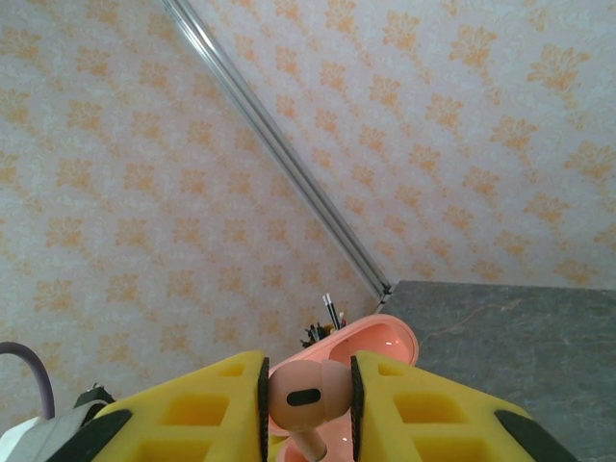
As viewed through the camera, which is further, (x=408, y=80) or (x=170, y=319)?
(x=170, y=319)

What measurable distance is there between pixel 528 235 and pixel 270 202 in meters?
0.474

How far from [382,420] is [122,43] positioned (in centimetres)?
75.9

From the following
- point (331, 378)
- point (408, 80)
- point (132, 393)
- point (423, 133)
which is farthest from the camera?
point (132, 393)

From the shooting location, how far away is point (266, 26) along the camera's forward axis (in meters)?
0.620

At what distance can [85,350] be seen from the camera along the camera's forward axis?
577 mm

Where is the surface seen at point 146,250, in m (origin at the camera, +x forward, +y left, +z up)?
(0.640, 0.282, -0.039)

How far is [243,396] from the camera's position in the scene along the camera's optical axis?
0.224 ft

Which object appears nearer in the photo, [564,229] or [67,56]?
[564,229]

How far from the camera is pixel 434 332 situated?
690 mm

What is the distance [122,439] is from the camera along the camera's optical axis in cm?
5.6

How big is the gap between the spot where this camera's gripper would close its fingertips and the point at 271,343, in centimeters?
70.3

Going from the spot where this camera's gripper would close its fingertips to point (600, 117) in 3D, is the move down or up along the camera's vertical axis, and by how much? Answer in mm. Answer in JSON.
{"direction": "up", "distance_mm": 157}

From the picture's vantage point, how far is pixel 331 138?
27.76 inches

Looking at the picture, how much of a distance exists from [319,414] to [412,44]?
1.669 feet

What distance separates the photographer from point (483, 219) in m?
0.611

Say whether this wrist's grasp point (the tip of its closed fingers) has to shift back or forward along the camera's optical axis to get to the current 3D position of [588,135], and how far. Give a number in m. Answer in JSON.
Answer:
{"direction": "forward", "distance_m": 0.340}

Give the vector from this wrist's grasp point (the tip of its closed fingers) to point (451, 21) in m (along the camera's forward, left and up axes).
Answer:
(0.348, -0.165, 0.279)

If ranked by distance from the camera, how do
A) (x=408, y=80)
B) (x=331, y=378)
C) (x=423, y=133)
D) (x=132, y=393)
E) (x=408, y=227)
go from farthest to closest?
(x=408, y=227)
(x=132, y=393)
(x=423, y=133)
(x=408, y=80)
(x=331, y=378)

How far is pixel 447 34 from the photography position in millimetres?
455

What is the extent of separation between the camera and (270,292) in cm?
77.0

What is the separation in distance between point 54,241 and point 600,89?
2.416 feet

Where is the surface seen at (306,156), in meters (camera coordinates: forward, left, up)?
(0.788, 0.011, 0.149)

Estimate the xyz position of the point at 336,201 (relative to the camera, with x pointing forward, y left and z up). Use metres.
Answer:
(0.832, -0.054, 0.058)

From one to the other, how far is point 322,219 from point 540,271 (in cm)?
43.4

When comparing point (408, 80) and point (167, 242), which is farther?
point (167, 242)

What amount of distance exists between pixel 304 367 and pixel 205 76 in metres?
0.743
